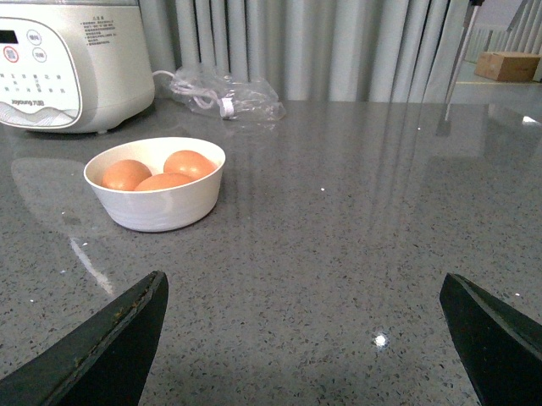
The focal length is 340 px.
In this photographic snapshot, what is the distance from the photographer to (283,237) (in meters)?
0.28

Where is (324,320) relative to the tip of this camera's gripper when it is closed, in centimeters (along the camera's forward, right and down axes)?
(10.7, 2.5, 4.8)

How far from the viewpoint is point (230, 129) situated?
523 mm

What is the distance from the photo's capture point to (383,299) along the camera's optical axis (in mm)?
223

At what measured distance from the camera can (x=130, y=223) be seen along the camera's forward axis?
27.4 cm

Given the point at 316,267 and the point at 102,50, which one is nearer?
the point at 316,267

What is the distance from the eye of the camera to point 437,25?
2.029 feet

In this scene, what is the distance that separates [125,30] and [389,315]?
501mm

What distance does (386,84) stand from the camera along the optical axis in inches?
26.97

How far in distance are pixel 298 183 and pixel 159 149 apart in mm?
149

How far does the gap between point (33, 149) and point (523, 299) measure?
1.831 feet

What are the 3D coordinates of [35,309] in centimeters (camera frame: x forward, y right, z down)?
(21.3, -15.1, 6.6)

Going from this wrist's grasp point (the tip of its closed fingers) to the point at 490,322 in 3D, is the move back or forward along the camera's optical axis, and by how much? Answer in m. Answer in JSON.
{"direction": "back", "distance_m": 0.021}

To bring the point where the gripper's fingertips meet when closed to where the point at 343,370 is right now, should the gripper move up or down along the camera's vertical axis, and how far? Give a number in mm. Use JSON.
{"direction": "down", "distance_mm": 65}

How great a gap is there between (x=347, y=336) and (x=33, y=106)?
1.579ft

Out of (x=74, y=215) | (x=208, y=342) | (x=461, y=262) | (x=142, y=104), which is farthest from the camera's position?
(x=142, y=104)

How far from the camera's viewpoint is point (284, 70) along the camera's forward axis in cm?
69.4

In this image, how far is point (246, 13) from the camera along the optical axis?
621 millimetres

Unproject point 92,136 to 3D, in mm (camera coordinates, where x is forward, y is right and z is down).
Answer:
(494, -263, -104)

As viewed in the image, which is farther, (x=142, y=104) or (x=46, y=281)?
(x=142, y=104)

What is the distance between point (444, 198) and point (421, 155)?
0.12 m

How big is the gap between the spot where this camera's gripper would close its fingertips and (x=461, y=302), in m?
0.04

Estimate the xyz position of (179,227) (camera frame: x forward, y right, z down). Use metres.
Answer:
(0.283, -0.077, 0.017)

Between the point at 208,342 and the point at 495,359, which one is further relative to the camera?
the point at 208,342

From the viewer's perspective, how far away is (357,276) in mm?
241

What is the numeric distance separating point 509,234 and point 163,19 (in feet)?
2.17

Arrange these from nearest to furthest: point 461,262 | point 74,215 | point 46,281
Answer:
1. point 46,281
2. point 461,262
3. point 74,215
